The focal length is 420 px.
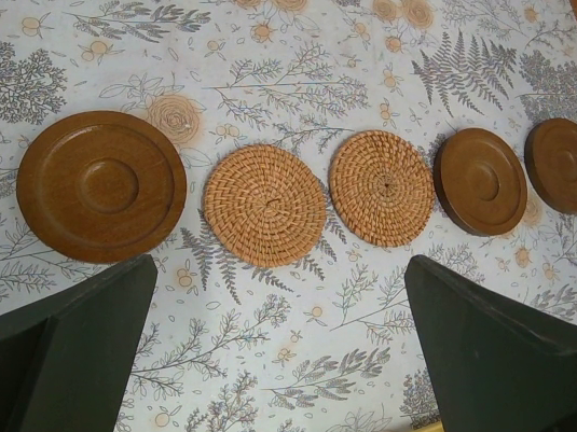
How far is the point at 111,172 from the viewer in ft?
0.969

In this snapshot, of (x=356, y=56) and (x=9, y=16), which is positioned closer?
(x=9, y=16)

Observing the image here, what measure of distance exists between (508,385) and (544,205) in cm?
43.4

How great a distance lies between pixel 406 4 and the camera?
434 millimetres

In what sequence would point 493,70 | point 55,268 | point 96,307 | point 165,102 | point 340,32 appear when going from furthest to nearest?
point 493,70
point 340,32
point 165,102
point 55,268
point 96,307

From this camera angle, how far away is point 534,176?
0.440 m

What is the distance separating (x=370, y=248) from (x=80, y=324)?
29.1 cm

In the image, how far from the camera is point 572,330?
83 mm

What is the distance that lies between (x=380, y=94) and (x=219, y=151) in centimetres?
17.0

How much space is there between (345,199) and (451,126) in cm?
15.4

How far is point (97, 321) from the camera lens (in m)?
0.106

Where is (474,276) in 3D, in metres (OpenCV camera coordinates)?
(0.175, 0.057, 0.395)

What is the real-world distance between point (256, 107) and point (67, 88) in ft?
0.468

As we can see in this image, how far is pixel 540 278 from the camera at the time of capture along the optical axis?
1.392 ft

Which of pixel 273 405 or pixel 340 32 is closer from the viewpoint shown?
pixel 273 405

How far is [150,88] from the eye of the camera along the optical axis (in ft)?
1.061

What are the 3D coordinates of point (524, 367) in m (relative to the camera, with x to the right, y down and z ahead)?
(0.044, 0.028, 0.077)

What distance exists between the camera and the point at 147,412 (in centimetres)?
28.0

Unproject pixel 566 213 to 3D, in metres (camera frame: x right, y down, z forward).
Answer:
(0.305, -0.002, 0.454)

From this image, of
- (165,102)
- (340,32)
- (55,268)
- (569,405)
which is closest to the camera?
(569,405)

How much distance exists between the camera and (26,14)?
0.990ft

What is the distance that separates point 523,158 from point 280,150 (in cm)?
28.1
